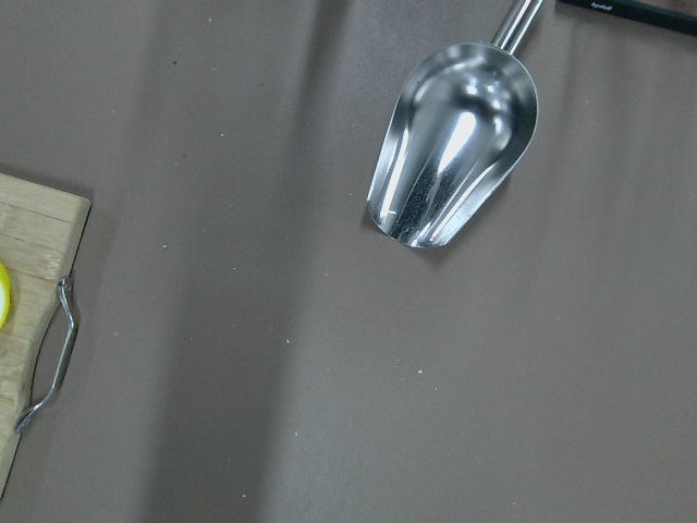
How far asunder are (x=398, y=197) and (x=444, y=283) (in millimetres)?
76

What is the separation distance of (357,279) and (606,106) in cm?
23.6

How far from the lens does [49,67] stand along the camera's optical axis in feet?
1.280

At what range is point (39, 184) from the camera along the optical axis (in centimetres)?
38.5

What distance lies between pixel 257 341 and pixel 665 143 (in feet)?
1.152

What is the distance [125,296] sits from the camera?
0.382 metres

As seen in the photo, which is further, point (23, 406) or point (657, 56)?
point (657, 56)

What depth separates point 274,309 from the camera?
383 millimetres

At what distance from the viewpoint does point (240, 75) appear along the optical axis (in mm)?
391

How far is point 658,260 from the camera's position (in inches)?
15.21

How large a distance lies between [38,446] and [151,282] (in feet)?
0.486

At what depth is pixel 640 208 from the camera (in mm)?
388

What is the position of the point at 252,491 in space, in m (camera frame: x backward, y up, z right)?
(-0.376, -0.173, -0.073)

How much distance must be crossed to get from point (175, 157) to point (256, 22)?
123mm

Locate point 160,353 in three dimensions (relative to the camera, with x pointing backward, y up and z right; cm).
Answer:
(-38.1, -7.1, -14.3)

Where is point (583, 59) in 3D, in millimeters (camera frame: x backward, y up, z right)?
(-394, 157, 183)

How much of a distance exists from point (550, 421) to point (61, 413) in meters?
0.368

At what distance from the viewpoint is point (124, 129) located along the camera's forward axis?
388 millimetres

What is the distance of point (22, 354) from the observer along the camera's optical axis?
0.364 meters
